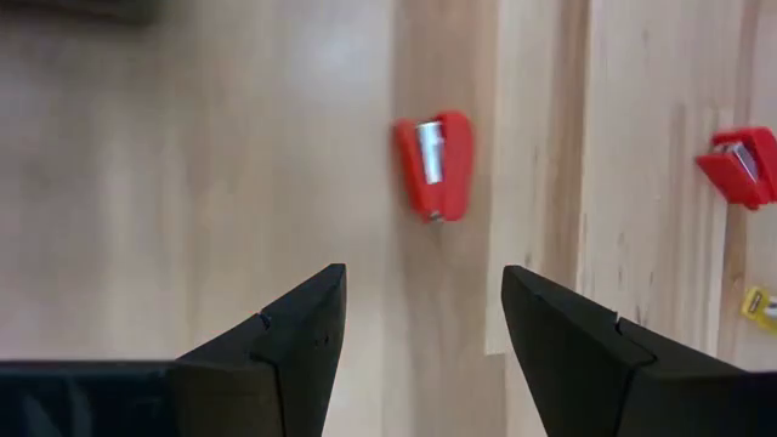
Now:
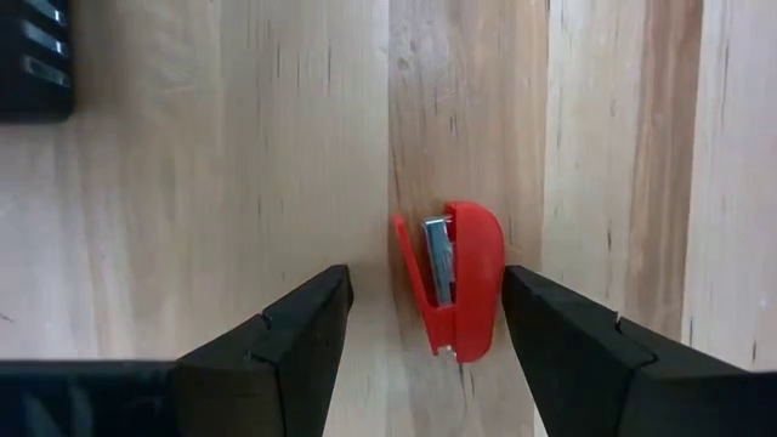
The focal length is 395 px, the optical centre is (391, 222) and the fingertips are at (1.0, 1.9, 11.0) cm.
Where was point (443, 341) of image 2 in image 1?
[432, 207]
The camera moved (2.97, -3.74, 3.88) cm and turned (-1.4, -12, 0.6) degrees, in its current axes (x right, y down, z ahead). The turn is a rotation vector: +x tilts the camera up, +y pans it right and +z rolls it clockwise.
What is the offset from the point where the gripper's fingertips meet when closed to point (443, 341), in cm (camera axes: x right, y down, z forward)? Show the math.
In image 1: (432, 207)
Lens distortion: small
Without the rotation = (432, 207) rotated by (1.4, 12, -0.6) degrees = (519, 195)
Parallax in y = 195 − 341 = -146 px
Pixels from centre = 195 − 222 = -27 px
Depth = (focal length × move down − pixels from centre × move ahead) ÷ parallax = (395 × (-3.74) − (-27) × 3.88) ÷ (-146) = (-1477.3 − (-104.76)) ÷ (-146) = -1372.54 ÷ (-146) = 9.4 cm
Right of the camera = (x − centre x) × depth ÷ focal length = (443 − 391) × 9.4 ÷ 395 = 1.2 cm
Down from the camera = (y − centre y) × depth ÷ focal length = (341 − 222) × 9.4 ÷ 395 = 2.8 cm
Offset = (right, down, depth) − fingertips = (1.2, 2.8, 9.4) − (1.0, 1.9, 11.0) = (0.2, 0.9, -1.6) cm
Is that point where the fingertips would close? yes
